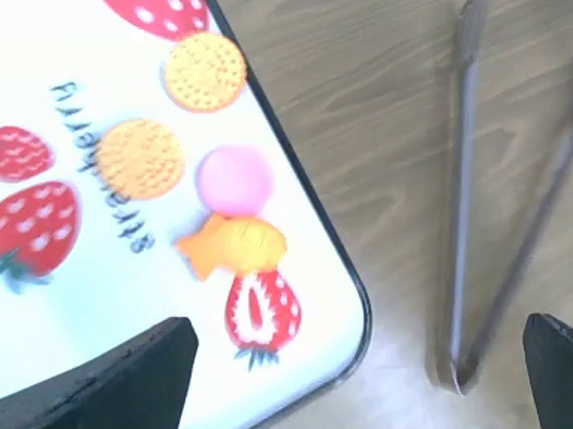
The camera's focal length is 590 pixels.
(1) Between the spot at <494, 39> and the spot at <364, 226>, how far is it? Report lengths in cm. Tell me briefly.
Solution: It's about 17.8 cm.
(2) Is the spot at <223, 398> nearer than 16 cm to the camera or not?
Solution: No
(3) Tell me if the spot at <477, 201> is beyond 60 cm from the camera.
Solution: No
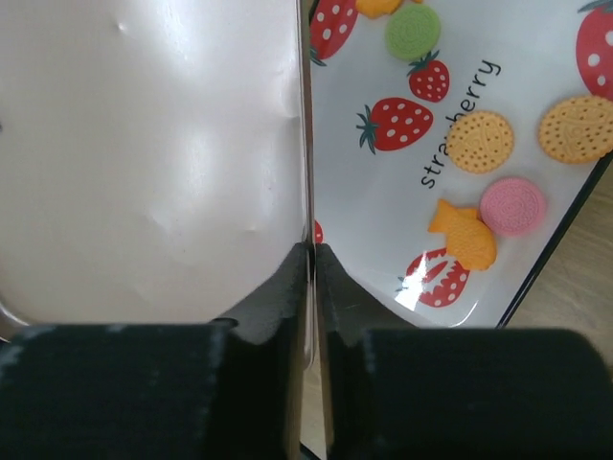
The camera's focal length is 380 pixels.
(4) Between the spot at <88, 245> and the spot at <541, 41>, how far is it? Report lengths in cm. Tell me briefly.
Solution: It's about 33.5 cm.
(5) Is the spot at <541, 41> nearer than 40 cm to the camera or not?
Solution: Yes
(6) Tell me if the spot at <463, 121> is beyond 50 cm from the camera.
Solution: No
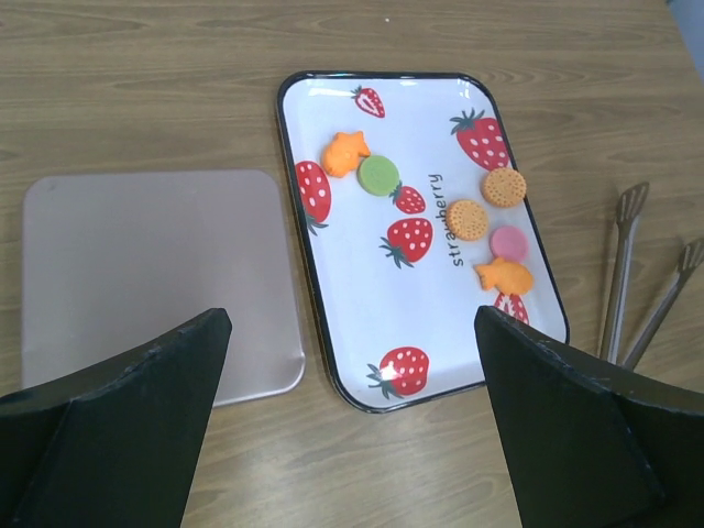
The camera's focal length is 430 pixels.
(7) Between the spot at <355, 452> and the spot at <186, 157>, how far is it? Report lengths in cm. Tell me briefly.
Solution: It's about 31.4 cm.
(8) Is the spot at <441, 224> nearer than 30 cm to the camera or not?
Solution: No
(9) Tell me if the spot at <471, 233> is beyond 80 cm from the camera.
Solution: No
